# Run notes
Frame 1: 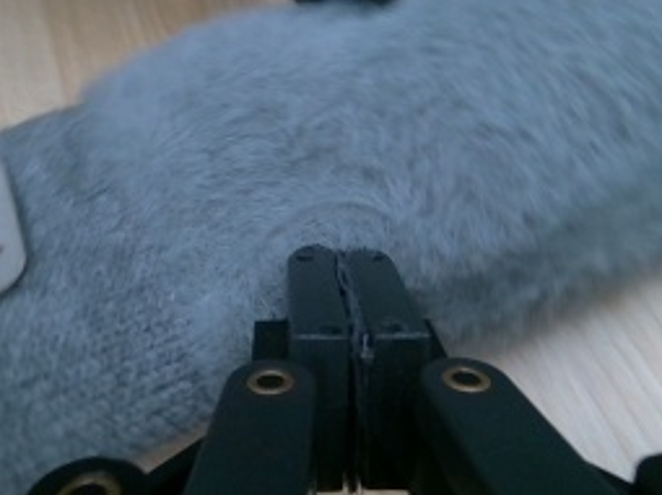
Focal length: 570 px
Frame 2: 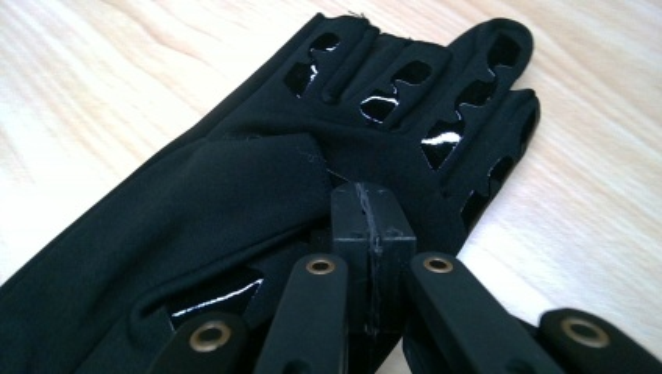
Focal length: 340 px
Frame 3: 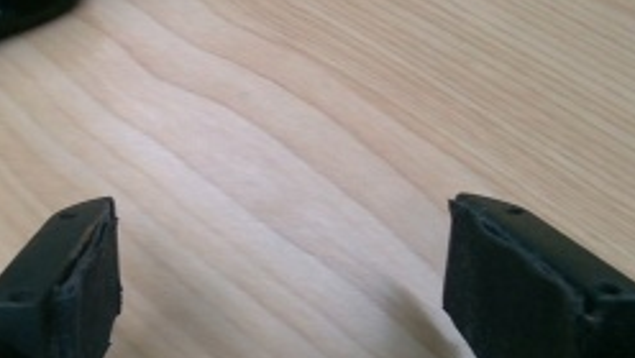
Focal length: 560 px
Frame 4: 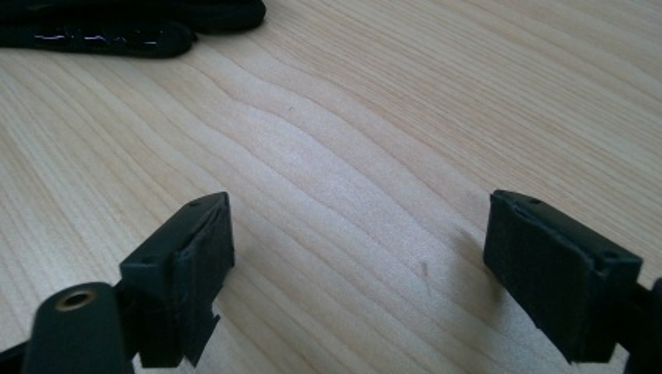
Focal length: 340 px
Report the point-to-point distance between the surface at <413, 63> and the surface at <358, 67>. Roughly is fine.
approx. 24 mm
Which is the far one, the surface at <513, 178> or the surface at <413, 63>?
the surface at <413, 63>
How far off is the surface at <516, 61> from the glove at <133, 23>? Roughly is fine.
approx. 164 mm
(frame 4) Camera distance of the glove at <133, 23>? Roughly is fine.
approx. 142 mm
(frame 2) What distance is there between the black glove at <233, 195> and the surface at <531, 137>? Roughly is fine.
approx. 110 mm
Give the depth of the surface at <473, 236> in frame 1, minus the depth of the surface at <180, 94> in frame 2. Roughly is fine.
-33 mm
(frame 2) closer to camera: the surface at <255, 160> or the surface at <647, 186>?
the surface at <255, 160>
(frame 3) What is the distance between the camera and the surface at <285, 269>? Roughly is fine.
approx. 117 mm
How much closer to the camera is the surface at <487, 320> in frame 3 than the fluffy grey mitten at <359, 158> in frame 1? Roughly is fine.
32 mm
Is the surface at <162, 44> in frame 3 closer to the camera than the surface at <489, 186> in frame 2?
no
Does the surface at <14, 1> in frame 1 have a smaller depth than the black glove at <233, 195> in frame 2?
no
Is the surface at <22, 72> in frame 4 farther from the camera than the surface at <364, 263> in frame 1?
yes
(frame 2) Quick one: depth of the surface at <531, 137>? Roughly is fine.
approx. 127 mm
